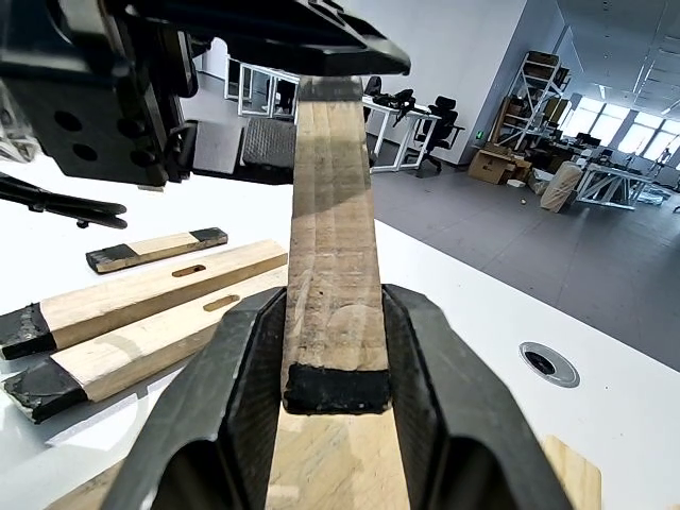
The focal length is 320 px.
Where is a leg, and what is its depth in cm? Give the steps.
Pixel: (332, 235)
Edge pixels: (290, 245), (376, 245)
Apparent span = 376 - 290 = 86 px
Real span ≈ 2.9 cm
Distance from the camera = focal length × real span / apparent span = 320 × 2.9 / 86 = 10.8 cm
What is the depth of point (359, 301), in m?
0.097
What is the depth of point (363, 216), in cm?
11.7
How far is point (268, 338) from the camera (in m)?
0.079
